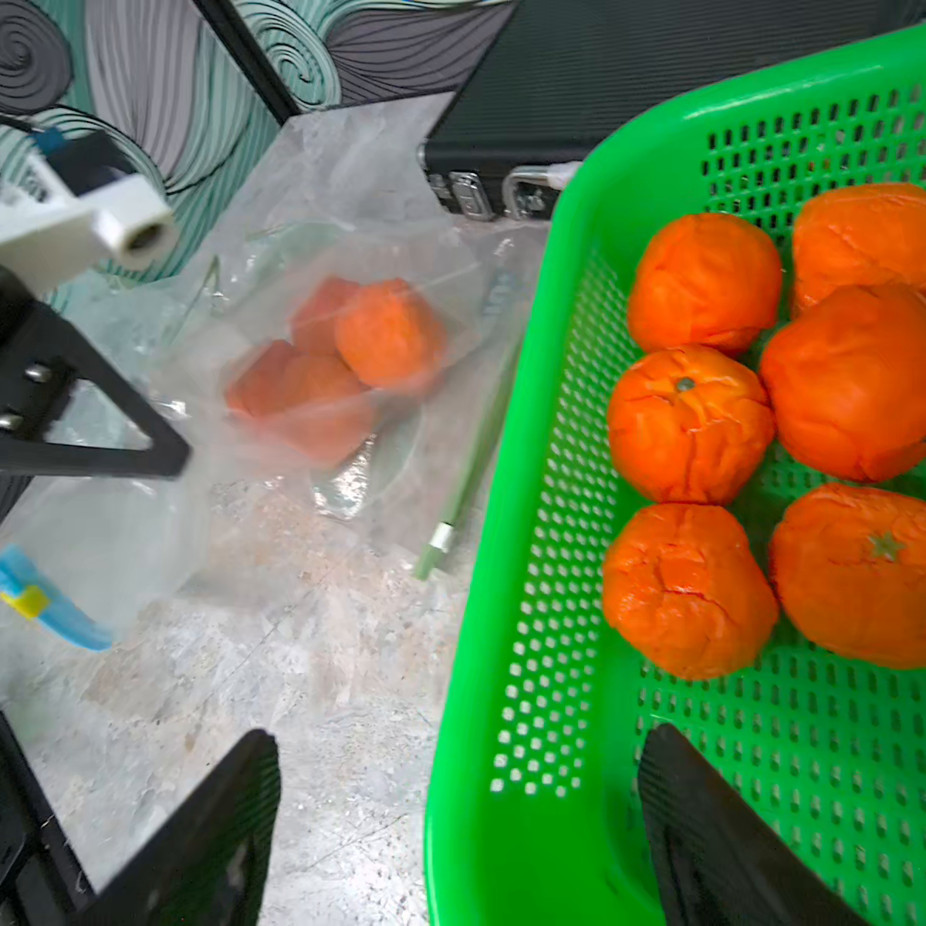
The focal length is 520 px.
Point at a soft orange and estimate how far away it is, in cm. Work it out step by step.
Position in the image: (687, 596)
Endpoints: (613, 626), (754, 559)
Apparent size = sqrt((754 - 613)**2 + (626 - 559)**2) = 156 px
Physical size ~ 5.9 cm
Distance = focal length * physical size / apparent size = 520 * 5.9 / 156 = 19.7 cm
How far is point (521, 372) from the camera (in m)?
0.238
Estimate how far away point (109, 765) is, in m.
0.358
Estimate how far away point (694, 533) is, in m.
0.211
